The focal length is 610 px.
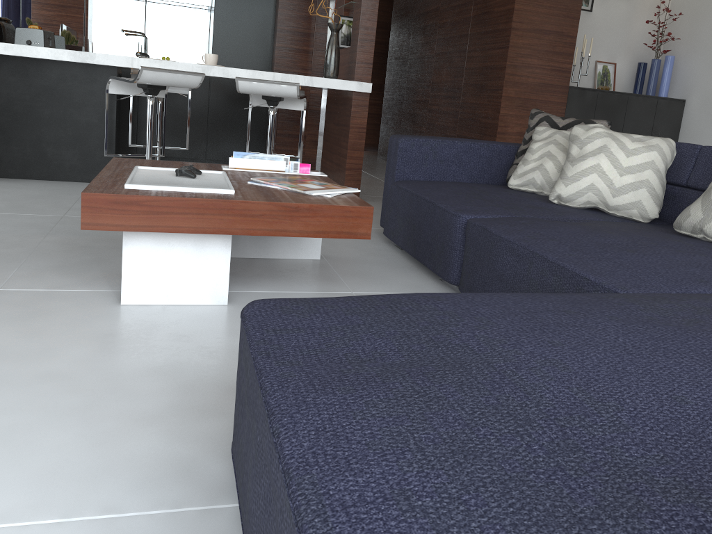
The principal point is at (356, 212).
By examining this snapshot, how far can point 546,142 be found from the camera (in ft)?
8.95

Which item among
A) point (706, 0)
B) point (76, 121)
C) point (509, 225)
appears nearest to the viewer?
point (509, 225)

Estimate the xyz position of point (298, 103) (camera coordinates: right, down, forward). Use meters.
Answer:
(-0.37, -0.70, 3.97)

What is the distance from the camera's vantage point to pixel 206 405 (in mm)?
1266

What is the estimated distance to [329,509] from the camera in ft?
1.73

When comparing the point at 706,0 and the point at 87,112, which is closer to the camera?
the point at 87,112

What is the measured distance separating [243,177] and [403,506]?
1.72 metres

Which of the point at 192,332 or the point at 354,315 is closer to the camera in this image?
the point at 354,315

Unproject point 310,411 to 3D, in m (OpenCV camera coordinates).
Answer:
(-0.05, 0.22, 0.68)

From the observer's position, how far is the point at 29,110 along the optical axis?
3.54 metres

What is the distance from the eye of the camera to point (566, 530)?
1.68ft

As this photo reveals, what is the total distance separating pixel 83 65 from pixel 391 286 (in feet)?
8.03

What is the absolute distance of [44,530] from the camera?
34.5 inches

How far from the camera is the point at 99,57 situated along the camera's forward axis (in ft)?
11.1

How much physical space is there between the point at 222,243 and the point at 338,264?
2.33 feet

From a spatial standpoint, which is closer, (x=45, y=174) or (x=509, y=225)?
(x=509, y=225)

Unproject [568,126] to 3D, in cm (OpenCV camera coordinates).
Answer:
(100, -40, 288)

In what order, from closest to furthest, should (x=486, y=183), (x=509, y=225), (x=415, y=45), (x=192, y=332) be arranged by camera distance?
(x=192, y=332)
(x=509, y=225)
(x=486, y=183)
(x=415, y=45)

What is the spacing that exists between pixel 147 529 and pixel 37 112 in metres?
3.24

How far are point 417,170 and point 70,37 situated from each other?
3874mm

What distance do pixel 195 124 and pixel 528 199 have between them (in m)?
3.38

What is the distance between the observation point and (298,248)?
245cm

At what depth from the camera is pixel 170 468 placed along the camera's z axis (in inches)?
41.1
